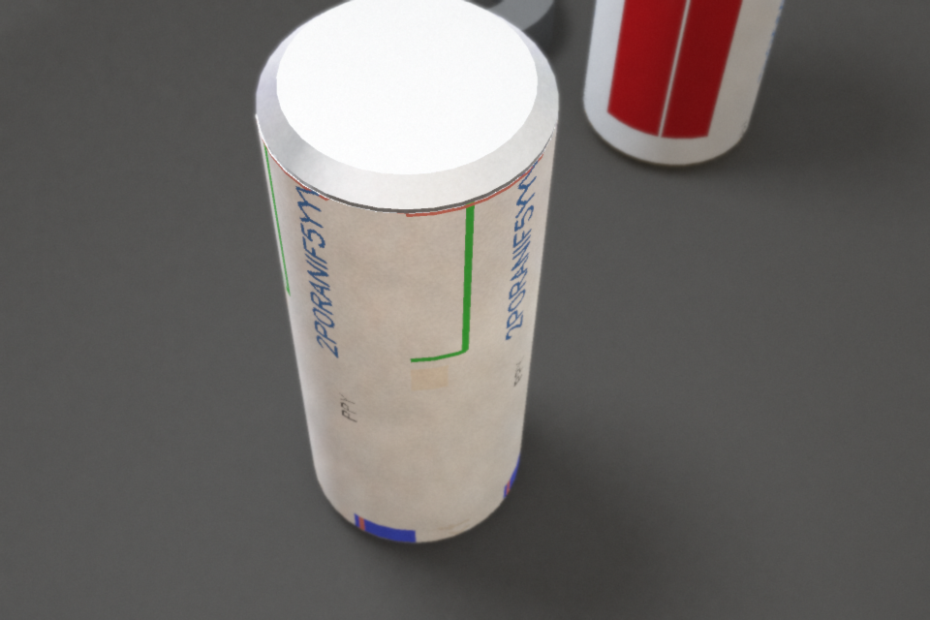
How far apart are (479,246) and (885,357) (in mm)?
175

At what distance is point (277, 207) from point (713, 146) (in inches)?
7.52

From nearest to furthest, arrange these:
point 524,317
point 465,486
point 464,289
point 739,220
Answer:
point 464,289, point 524,317, point 465,486, point 739,220

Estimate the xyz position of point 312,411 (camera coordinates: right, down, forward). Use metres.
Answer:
(-0.034, 0.023, 0.274)

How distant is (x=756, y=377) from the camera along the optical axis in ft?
1.102

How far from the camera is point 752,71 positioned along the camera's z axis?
354 millimetres

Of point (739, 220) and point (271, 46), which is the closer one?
point (739, 220)

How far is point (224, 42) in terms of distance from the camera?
1.348ft

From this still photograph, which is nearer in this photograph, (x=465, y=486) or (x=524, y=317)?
(x=524, y=317)

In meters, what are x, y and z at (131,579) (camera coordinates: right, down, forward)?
(-0.081, 0.066, 0.298)

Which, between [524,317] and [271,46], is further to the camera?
[271,46]

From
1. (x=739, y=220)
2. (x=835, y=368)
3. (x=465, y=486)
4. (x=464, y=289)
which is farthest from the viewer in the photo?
(x=739, y=220)

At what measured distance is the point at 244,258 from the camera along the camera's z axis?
357 mm

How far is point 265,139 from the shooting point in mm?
207

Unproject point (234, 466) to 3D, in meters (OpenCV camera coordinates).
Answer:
(-0.060, 0.041, 0.317)

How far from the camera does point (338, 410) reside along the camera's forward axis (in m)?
0.259

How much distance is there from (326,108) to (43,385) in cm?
16.3

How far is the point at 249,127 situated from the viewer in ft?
1.272

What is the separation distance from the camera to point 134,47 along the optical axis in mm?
408

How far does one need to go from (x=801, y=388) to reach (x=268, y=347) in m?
0.147

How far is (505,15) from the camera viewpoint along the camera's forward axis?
39.3cm

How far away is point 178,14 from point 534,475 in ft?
0.694
